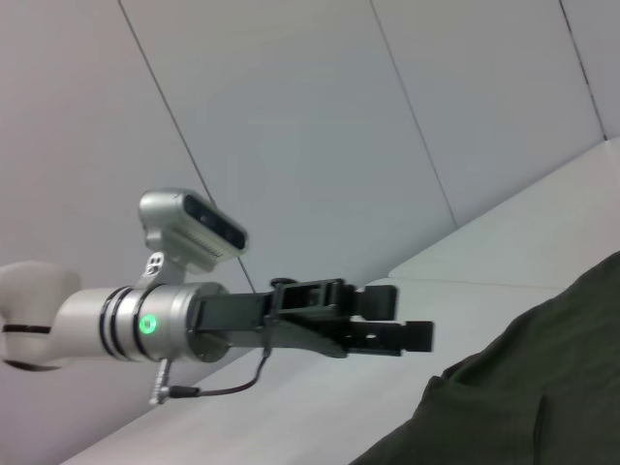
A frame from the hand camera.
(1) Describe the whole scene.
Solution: A robot arm comes in from the left, with a glowing green ring on its wrist, a camera-like device on top and a black gripper pointing right. Behind it are pale panels with thin dark seams and a plain white surface, all tilted in the view. Dark green-grey fabric fills the lower right corner.
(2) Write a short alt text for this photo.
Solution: A silver and white robot arm with a black gripper reaches across a pale setting beside dark fabric.
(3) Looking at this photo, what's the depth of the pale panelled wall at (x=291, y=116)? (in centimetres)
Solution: 93.8 cm
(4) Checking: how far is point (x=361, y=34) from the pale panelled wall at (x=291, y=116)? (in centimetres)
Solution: 19.2 cm
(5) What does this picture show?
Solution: It shows a robot arm with a black two-fingered gripper and a camera mounted on it, in front of pale panels, with dark cloth in the lower right corner.
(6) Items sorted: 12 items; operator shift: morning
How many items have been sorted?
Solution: 12 items have been sorted.
